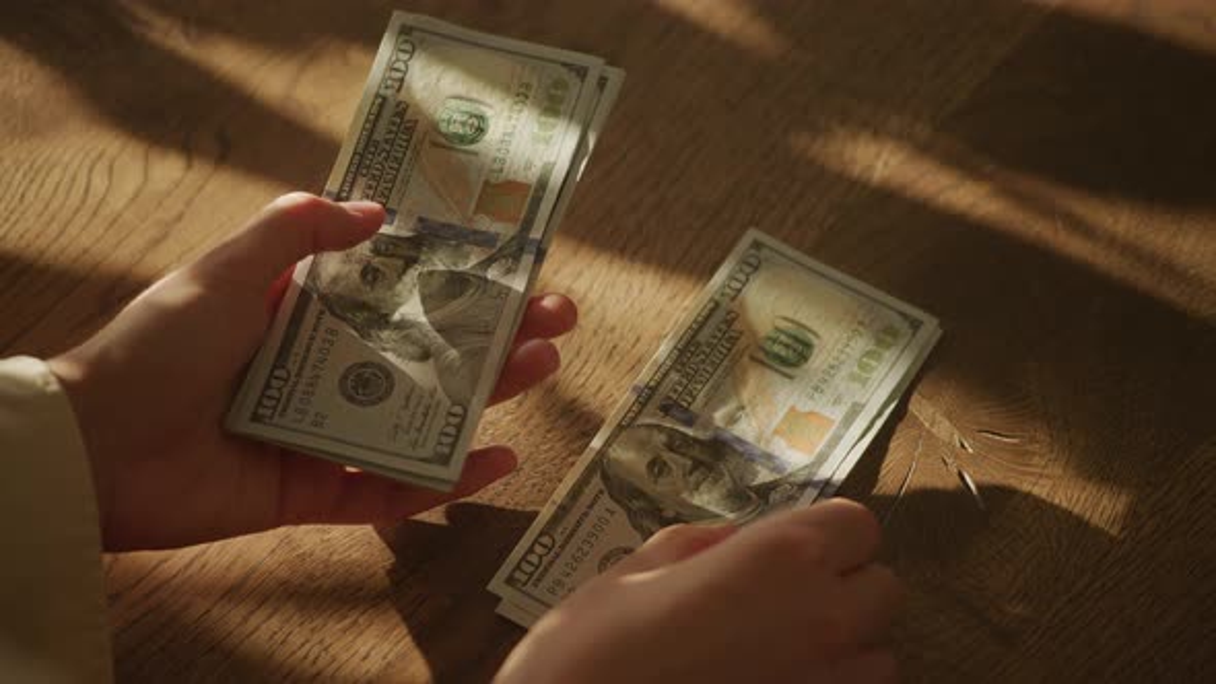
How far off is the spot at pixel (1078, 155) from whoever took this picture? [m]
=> 0.686 m.
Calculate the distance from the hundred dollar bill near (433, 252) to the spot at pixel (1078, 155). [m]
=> About 0.225 m, straight-line.
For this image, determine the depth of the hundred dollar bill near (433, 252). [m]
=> I'd say 0.654 m.
